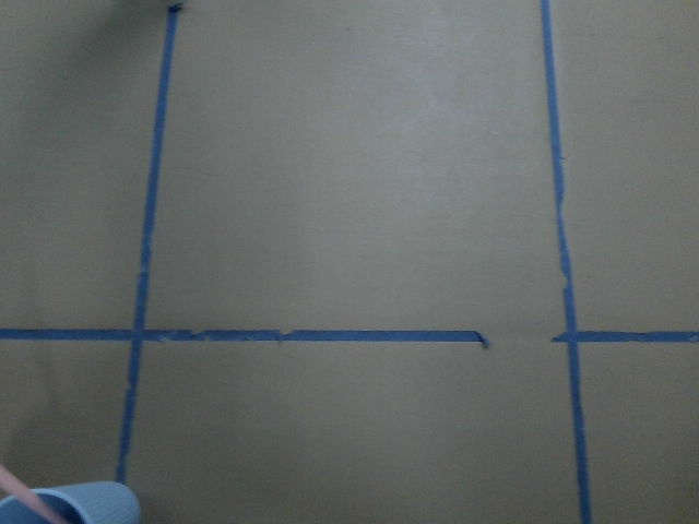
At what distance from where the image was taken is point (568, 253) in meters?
0.485

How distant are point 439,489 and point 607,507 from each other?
0.478 feet

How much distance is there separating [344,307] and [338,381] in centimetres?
6.7

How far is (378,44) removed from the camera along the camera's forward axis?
20.99 inches

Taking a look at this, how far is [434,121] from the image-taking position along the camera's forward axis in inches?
20.22

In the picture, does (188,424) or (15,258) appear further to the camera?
(15,258)

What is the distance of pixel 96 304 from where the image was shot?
0.459 meters

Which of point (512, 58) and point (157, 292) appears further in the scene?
point (512, 58)

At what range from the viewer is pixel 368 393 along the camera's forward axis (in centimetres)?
44.8

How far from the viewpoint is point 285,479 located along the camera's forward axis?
1.408 ft

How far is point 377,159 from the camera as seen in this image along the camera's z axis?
1.646 feet

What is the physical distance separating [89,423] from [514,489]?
371mm

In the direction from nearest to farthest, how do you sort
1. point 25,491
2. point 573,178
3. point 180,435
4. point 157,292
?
1. point 25,491
2. point 180,435
3. point 157,292
4. point 573,178

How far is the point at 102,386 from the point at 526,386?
1.233 feet

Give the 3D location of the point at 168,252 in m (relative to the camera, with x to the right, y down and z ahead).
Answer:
(-0.170, -0.007, 0.472)

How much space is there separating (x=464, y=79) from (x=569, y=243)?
200 mm

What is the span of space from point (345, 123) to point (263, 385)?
267 mm

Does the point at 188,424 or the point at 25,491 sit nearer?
the point at 25,491

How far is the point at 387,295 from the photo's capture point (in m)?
0.470

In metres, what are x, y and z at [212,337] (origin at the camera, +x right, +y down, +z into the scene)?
(-0.125, 0.070, 0.455)

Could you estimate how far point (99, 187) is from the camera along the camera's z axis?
0.485 meters

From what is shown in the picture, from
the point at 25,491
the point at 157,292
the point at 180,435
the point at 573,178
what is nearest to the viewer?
the point at 25,491

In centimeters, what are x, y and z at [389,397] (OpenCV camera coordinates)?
(3.4, 12.2, 44.8)
